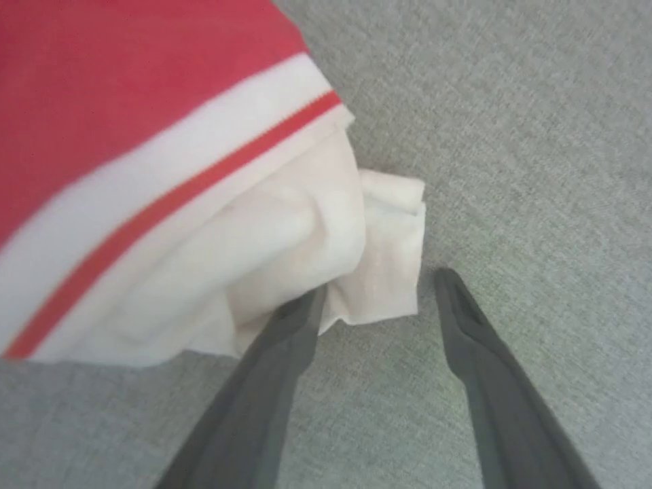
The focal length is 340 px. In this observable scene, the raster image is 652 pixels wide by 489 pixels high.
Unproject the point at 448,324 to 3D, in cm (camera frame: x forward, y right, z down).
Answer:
(8.3, 3.2, 2.1)

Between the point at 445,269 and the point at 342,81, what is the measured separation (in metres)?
0.06

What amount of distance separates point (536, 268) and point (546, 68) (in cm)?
6.1

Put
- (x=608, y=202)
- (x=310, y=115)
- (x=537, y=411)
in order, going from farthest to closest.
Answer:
(x=608, y=202), (x=310, y=115), (x=537, y=411)

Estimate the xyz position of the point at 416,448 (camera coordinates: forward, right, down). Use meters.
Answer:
(0.107, 0.030, 0.067)

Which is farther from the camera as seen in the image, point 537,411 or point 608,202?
point 608,202

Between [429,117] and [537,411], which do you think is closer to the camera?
[537,411]

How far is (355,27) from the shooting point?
86mm

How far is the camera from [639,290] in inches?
4.08

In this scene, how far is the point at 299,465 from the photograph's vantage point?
0.10 m

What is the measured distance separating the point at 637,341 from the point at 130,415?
0.549ft

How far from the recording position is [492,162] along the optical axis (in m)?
0.09

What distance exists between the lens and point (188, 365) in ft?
0.32

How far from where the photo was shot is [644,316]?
10.5 cm

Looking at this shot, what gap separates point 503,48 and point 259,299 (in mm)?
98

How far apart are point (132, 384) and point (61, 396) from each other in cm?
1.9

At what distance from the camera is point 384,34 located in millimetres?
87

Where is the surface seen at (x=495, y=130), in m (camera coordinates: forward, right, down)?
(0.092, 0.050, -0.034)

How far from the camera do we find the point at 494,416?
6.1 centimetres

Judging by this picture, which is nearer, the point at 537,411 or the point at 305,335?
the point at 537,411

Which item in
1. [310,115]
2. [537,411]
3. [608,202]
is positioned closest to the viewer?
[537,411]

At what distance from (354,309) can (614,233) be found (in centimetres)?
9.1

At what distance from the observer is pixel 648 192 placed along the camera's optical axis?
99mm
